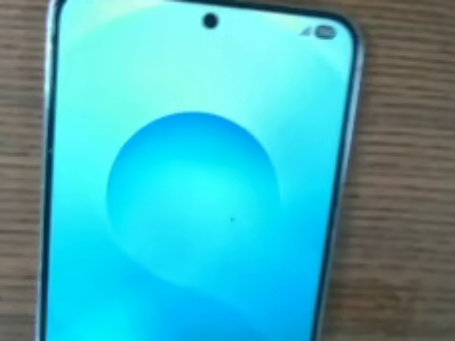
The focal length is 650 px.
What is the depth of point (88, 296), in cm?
15.5
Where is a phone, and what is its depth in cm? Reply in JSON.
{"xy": [199, 90], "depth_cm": 14.7}
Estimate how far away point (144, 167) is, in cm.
14.9
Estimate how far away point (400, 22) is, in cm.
15.5
